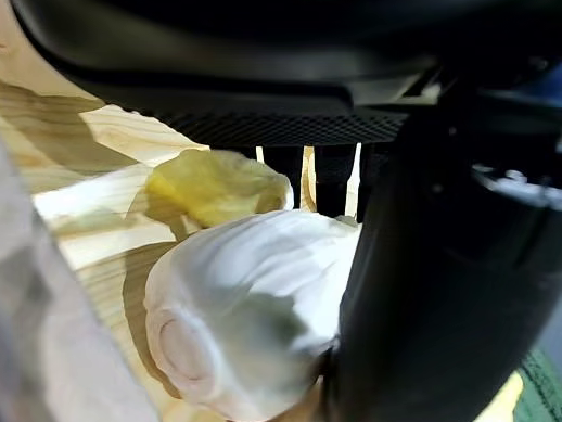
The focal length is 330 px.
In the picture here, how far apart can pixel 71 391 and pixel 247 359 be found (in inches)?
1.46

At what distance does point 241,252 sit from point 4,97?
96mm

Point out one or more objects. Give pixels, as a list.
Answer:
- cabbage (240, 316)

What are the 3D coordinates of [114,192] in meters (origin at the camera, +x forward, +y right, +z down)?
(0.127, -0.061, -0.006)

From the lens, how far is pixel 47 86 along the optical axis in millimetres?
123

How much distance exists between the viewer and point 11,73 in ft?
0.381

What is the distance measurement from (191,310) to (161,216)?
2.19 inches

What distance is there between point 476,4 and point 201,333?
8.4 centimetres

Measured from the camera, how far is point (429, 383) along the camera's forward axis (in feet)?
0.184

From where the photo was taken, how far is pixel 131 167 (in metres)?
0.139

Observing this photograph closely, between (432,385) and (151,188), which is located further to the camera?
(151,188)

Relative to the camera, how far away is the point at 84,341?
0.063 m

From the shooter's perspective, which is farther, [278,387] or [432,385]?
[278,387]

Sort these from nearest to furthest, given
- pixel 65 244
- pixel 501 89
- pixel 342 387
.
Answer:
pixel 501 89
pixel 342 387
pixel 65 244

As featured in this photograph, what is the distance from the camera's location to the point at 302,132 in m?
0.072

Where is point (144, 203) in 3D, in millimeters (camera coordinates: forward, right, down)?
(130, -52, -2)

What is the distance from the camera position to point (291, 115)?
0.062 metres

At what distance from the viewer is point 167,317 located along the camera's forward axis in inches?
3.49
